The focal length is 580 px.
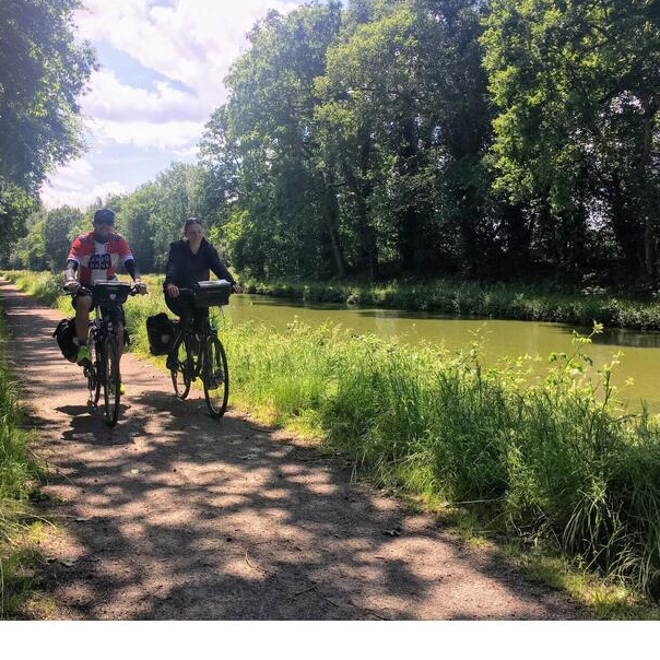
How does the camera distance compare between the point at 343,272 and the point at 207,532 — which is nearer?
the point at 207,532

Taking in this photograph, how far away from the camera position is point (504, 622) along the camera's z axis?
264 cm

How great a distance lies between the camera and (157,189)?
5997 cm

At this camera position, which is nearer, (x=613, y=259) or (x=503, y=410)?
(x=503, y=410)

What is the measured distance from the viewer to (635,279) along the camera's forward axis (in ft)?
75.7

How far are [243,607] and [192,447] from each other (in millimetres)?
2572

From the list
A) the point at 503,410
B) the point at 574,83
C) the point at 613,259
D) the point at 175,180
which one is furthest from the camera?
the point at 175,180

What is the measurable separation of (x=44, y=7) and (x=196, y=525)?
13.6 m

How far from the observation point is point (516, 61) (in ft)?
66.7

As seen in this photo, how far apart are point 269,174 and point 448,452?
35.9m

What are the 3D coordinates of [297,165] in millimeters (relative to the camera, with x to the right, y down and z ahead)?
(-2087, -10625, 37087)

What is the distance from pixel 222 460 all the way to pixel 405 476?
1.48 metres

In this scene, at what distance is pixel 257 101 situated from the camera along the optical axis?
3642cm

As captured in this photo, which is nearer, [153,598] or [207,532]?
[153,598]

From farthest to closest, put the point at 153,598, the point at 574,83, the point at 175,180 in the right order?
the point at 175,180
the point at 574,83
the point at 153,598

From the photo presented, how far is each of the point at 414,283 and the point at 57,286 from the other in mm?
17102

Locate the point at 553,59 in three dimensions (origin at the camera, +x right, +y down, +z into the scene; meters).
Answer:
(7.59, -9.21, 19.82)

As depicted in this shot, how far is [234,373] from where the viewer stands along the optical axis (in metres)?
7.54

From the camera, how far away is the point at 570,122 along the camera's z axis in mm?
20638

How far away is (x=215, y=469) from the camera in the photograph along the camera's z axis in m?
4.51

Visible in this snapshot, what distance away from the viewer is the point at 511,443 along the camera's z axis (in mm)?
4055

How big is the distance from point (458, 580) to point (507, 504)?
803 mm

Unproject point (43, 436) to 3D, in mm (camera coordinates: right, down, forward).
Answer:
(-2584, 958, 5187)
